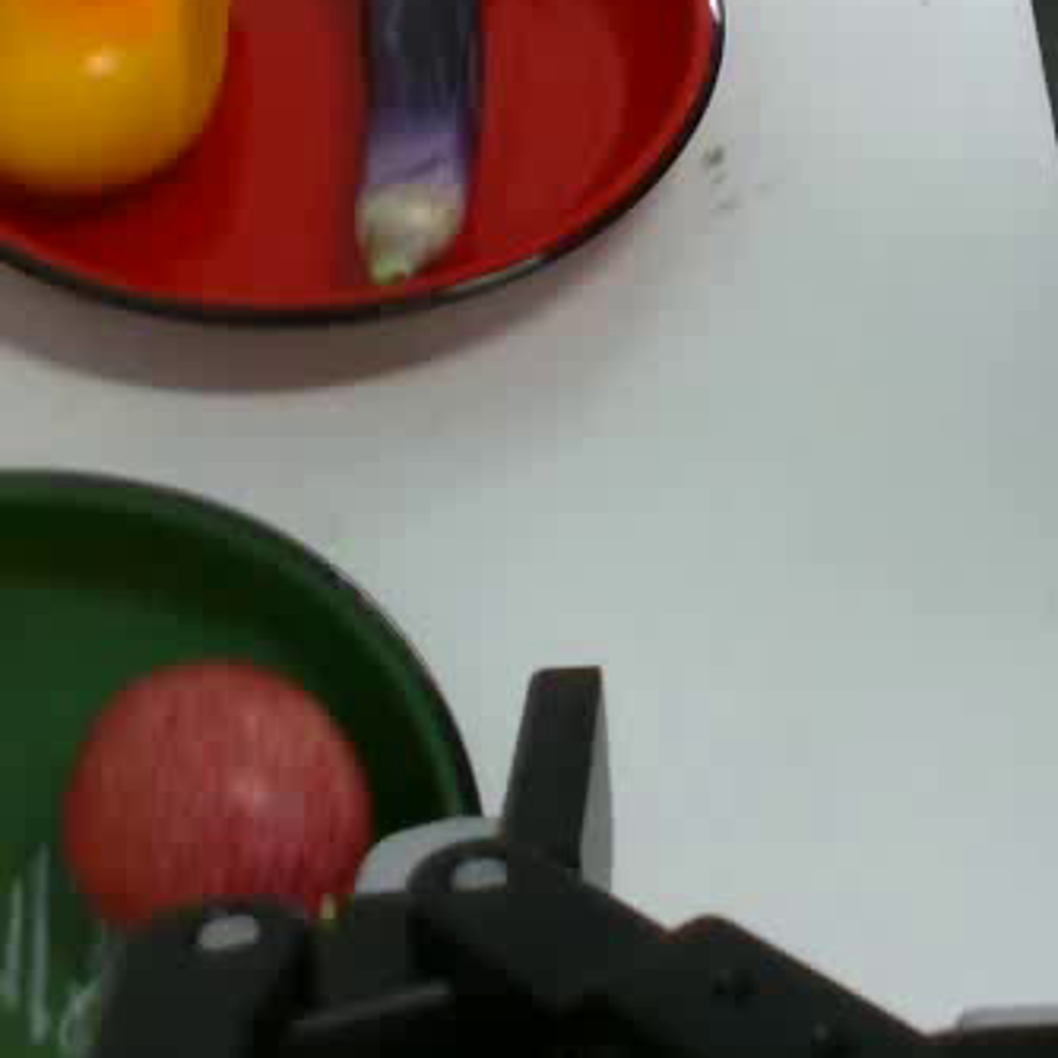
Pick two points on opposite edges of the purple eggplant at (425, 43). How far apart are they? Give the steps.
Actual span ~ 3.3 cm
Edges: (367, 44), (481, 43)
Apparent span = sqrt((481 - 367)**2 + (44 - 43)**2) = 114 px
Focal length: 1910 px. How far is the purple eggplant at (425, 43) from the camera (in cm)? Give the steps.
Distance = focal length * actual span / apparent span = 1910 * 3.3 / 114 = 55.3 cm
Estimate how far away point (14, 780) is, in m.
0.435
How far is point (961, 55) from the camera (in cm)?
61.4
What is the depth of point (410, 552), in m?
0.487
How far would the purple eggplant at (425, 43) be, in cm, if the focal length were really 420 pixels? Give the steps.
Distance = focal length * actual span / apparent span = 420 * 3.3 / 114 = 12.2 cm
